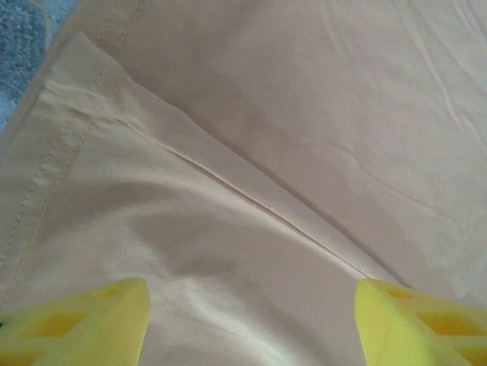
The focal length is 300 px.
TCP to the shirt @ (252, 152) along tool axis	6.3 centimetres
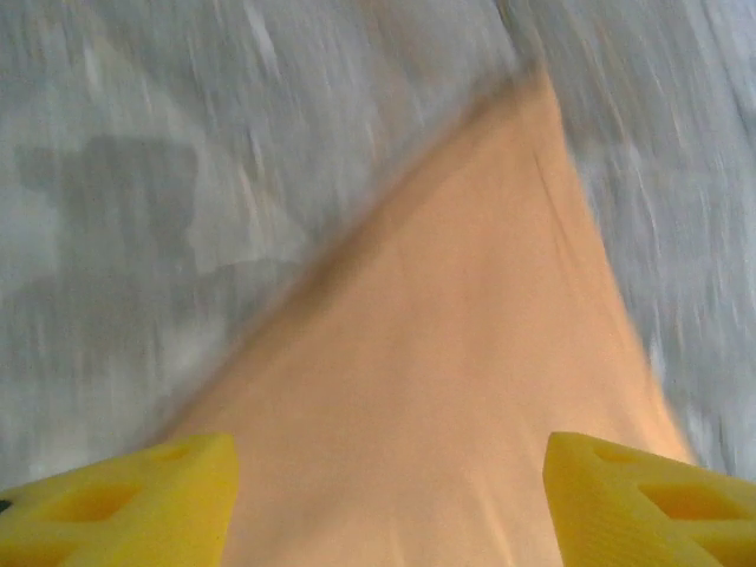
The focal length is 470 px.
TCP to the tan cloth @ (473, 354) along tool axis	6.7 centimetres
